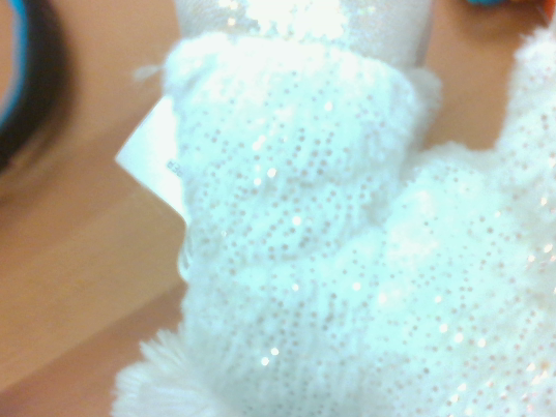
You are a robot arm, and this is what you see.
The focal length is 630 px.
Judging from the image, how far is the spot at (84, 48) from the spot at (31, 191)? Report lengths in cm. A rough figure will do. Format: JSON
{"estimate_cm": 7}
Please report the distance between the lens and the spot at (91, 202). Report lengths in cm. A rough figure will do. Format: JSON
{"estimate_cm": 29}
So how far is the spot at (135, 103) from the spot at (109, 46)? Report lengths in cm. A rough figure will do. Format: JSON
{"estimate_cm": 3}
How far does the spot at (133, 13) lie from the point of view of this shot? Report lengths in cm. A rough figure will do. Format: JSON
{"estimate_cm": 31}
